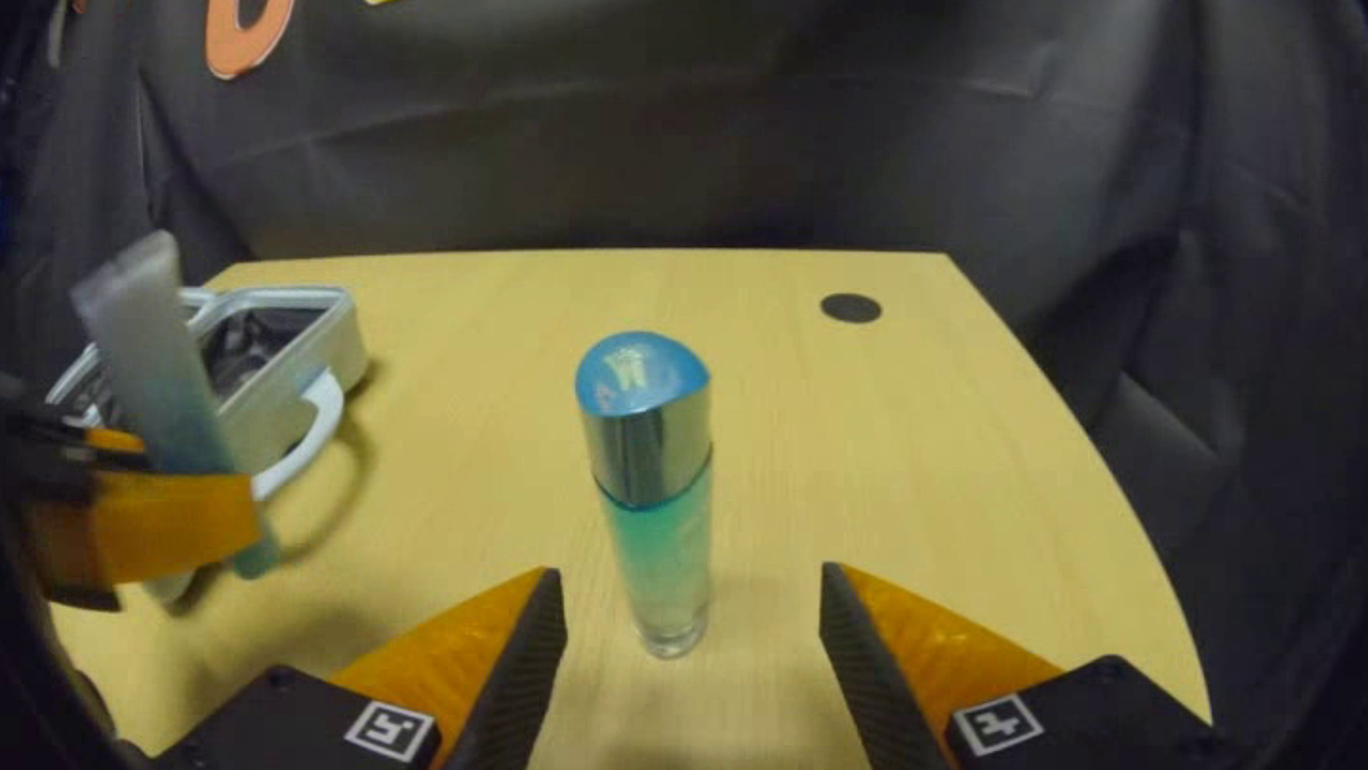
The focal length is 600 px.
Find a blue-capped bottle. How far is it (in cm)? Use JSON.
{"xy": [637, 382], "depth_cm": 15.2}
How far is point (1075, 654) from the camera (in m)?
0.187
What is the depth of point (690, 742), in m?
0.178
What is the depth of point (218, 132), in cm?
68.1
